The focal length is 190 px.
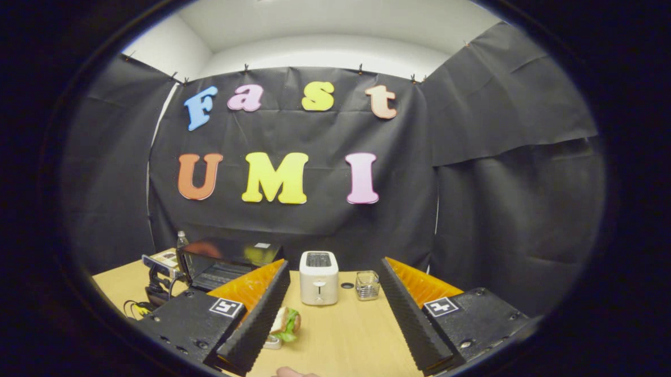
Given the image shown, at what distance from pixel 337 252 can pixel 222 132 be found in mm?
1041

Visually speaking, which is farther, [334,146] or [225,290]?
[334,146]

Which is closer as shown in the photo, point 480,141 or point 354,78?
point 480,141

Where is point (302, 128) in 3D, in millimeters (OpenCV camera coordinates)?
(-182, -384, 963)

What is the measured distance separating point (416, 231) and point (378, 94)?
986 millimetres

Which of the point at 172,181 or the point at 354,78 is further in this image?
the point at 354,78

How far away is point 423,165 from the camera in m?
1.015

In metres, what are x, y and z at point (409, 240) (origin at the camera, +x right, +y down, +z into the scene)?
(0.440, 0.349, 0.982)

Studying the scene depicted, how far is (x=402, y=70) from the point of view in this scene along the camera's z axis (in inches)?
42.17

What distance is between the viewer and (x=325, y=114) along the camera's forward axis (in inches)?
38.66

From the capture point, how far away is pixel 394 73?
1061mm

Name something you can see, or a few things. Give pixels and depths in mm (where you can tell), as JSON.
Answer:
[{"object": "sandwich", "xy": [287, 322]}, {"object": "oven", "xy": [223, 260], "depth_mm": 481}]

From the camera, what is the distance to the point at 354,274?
0.863 m

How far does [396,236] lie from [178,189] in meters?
1.316

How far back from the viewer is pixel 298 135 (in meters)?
0.961

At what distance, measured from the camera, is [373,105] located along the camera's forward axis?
1003 mm

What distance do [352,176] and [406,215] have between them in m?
0.408

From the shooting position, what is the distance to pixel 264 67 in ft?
3.204
